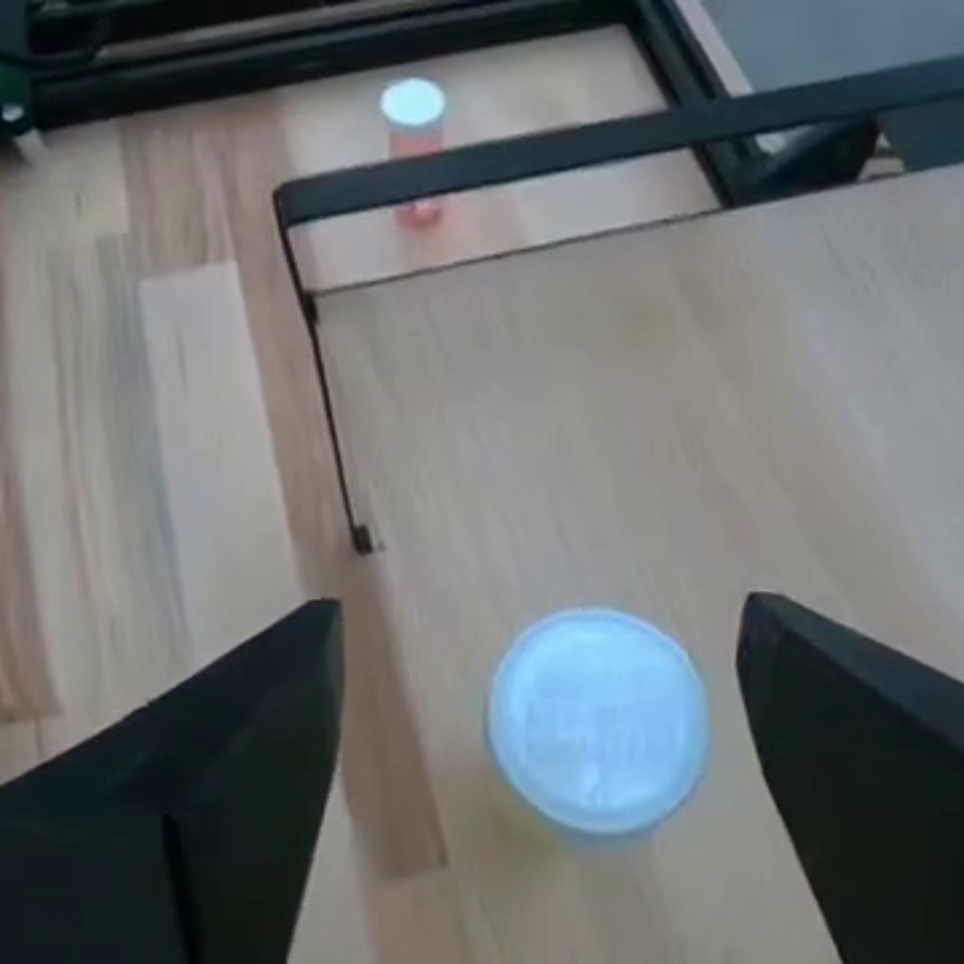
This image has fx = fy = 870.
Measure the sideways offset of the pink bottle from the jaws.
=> left by 1.2 in
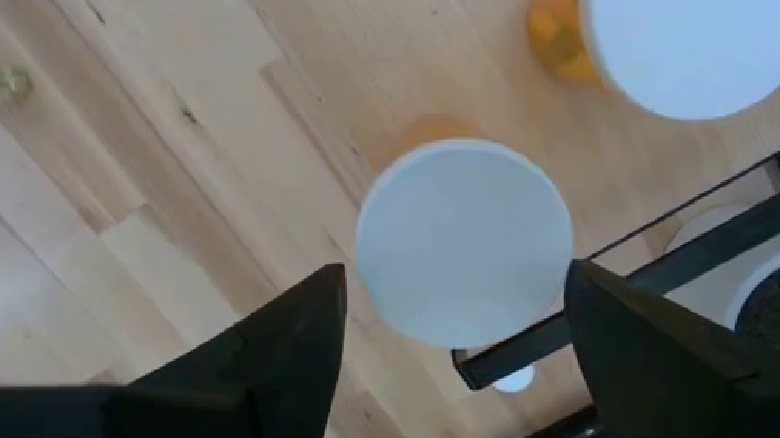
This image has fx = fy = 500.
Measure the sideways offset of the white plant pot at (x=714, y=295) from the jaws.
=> right by 6.2 in
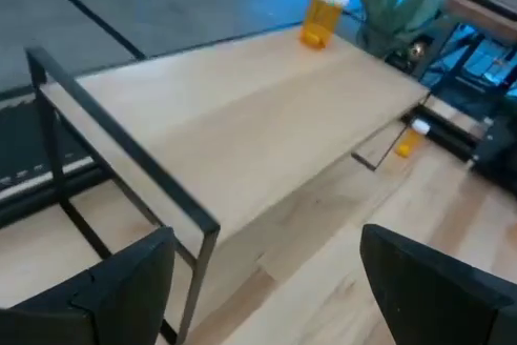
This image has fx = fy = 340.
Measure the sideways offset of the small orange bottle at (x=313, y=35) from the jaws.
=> right by 3.5 in
